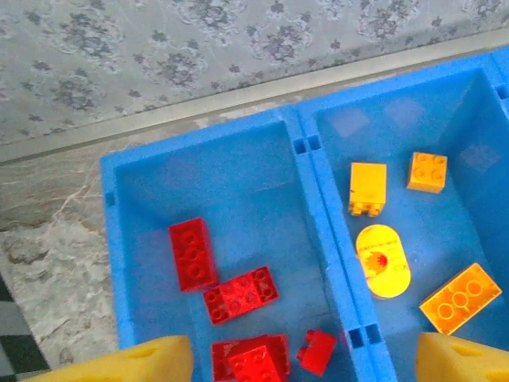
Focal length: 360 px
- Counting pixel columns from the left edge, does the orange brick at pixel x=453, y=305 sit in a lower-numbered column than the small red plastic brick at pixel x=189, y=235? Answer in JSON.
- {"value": "no"}
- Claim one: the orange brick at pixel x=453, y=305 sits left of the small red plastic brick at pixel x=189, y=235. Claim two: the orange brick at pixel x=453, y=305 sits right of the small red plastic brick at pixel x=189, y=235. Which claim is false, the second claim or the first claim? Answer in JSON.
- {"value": "the first claim"}
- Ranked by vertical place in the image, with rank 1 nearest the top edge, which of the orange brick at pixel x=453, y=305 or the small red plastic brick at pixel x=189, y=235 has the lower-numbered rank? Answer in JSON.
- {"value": "the small red plastic brick"}
